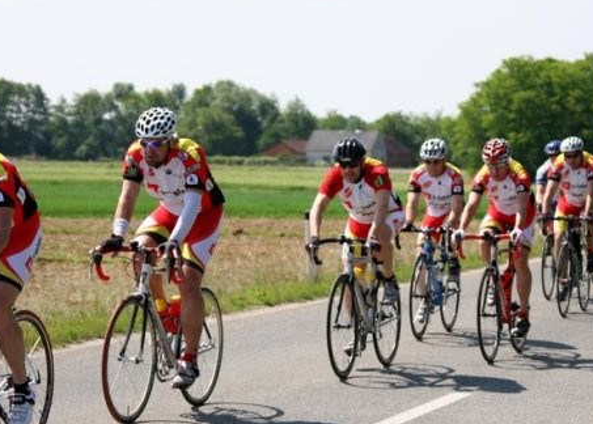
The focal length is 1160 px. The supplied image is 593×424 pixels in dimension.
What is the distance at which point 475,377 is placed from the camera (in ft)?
31.2

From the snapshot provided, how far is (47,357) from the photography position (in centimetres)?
715

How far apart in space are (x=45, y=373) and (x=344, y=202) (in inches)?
147

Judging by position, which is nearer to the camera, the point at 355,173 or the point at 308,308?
the point at 355,173

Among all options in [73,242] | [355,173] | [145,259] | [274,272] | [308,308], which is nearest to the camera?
[145,259]

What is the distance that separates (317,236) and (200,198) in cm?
168

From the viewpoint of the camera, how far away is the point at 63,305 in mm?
14419

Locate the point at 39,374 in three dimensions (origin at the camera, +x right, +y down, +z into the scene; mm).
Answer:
(-1566, 995, 7070)

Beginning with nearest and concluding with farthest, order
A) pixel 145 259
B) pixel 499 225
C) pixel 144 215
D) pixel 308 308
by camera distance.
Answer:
pixel 145 259, pixel 499 225, pixel 308 308, pixel 144 215

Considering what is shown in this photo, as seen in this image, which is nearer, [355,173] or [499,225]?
[355,173]

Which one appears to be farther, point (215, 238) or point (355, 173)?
point (355, 173)

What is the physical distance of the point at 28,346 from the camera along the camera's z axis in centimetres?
690

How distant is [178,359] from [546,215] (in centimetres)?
682

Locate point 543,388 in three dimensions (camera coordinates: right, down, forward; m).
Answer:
(1.93, 1.37, 9.09)

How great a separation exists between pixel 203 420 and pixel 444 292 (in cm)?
463

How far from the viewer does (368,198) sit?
10731 mm

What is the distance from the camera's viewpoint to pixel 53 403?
8134 millimetres

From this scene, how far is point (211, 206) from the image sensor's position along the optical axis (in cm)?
817

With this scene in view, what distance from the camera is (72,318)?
40.6 feet

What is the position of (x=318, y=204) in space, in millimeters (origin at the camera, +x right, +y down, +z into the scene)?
(192, -62, 10028)

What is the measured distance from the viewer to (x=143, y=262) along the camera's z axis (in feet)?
24.7

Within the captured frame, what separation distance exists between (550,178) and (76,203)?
38.9 meters

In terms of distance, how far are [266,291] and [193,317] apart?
728cm
